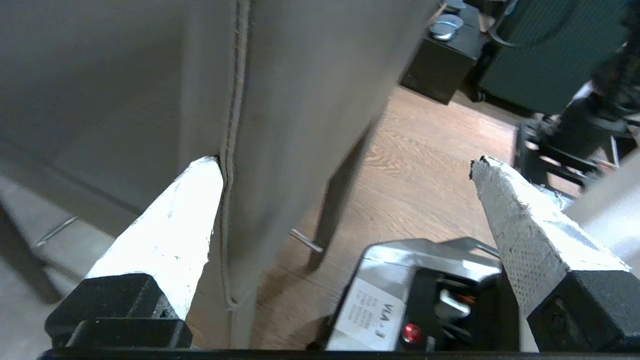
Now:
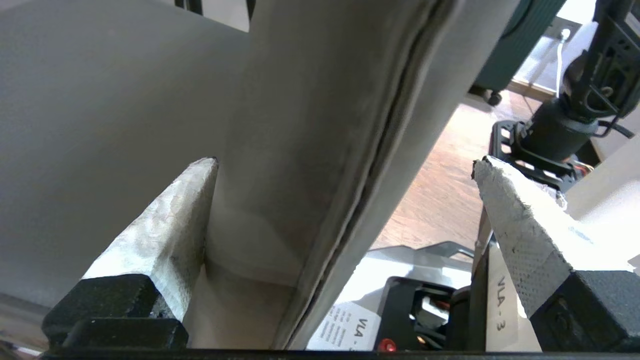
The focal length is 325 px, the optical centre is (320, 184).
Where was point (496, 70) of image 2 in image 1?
[554, 88]
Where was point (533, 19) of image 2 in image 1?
[601, 39]
